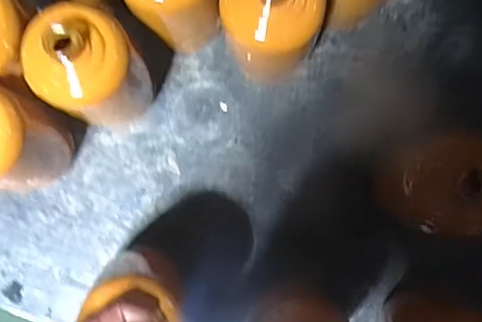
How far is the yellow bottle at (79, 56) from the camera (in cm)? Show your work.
Opposite edges: (21, 65), (146, 65)
Physical span ≈ 10.8 cm
Span in the image = 146 − 21 = 125 px
Focal length ≈ 580 px
Depth = focal length × physical span / span in the image = 580 × 10.8 / 125 = 50.1 cm
